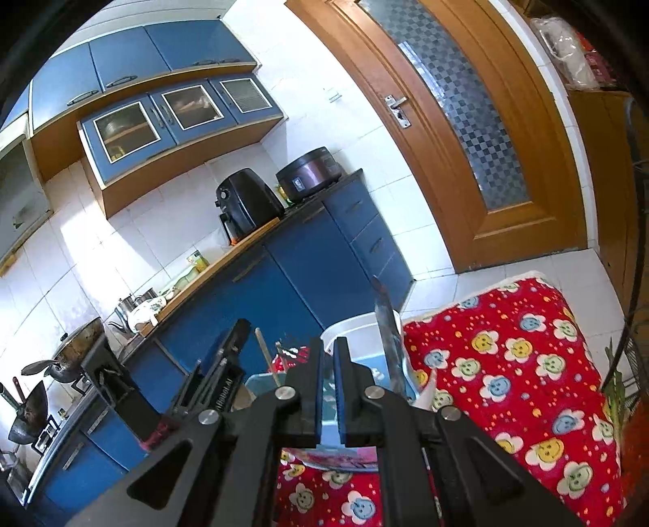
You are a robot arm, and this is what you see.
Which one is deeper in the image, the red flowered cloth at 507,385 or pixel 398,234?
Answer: Pixel 398,234.
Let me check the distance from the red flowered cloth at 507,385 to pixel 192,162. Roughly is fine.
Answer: 1.45 m.
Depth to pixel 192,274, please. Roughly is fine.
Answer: 0.98 m.
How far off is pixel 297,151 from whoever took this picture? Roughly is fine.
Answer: 1.40 m.
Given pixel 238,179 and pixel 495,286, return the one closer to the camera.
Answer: Pixel 495,286.
